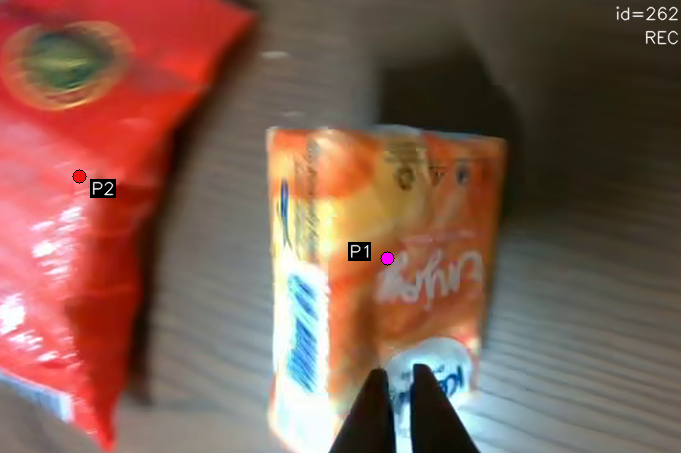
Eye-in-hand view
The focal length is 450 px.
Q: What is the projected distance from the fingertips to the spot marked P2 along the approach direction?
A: about 42 mm
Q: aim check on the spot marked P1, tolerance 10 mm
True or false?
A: false
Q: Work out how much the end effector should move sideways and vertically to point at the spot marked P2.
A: left: 83 mm, up: 38 mm
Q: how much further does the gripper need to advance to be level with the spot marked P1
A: about 12 mm
